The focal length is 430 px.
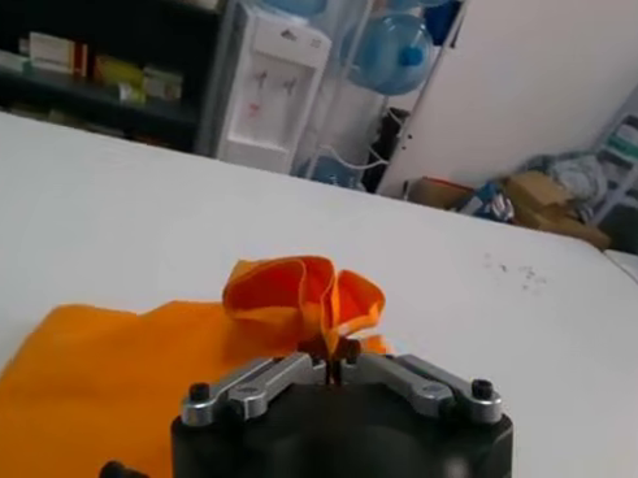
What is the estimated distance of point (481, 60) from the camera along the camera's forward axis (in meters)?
1.953

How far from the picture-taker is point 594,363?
0.526m

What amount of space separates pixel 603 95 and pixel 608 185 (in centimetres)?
47.4

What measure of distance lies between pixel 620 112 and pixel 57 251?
2.739m

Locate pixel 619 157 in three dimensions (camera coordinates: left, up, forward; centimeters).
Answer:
(-160.4, 43.3, 234.4)

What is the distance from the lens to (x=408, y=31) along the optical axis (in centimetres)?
149.7

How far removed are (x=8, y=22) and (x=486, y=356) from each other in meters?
1.821

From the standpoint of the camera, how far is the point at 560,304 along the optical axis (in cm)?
62.2

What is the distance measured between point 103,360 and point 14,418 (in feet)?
0.185

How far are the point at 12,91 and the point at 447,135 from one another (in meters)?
1.880

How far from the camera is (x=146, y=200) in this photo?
474mm

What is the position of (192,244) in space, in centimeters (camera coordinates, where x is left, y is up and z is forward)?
(13.1, -0.6, 44.0)

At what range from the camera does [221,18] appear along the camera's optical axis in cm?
141.8

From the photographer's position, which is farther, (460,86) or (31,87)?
(460,86)

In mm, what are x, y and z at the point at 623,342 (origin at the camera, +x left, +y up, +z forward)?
(-415, -141, 595)

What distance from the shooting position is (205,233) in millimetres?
465

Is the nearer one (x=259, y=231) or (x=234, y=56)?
(x=259, y=231)

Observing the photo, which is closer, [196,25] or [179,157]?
[179,157]

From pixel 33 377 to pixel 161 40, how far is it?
1.623 meters

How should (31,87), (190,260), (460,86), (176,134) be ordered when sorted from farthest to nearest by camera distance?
(460,86) → (176,134) → (31,87) → (190,260)

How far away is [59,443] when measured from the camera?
23.0 centimetres

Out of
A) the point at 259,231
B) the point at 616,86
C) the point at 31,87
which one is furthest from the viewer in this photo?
the point at 616,86

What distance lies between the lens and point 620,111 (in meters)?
2.306
